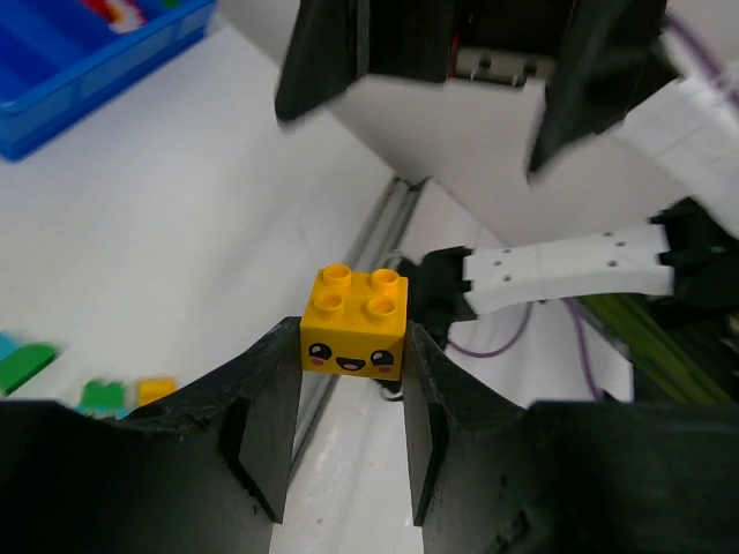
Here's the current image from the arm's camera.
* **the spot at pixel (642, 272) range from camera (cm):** 41.6
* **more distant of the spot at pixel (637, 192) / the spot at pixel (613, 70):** spot at pixel (637, 192)
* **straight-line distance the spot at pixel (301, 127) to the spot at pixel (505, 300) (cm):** 39.8
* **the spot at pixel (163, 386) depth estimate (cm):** 41.9
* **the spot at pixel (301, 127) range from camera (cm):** 67.7
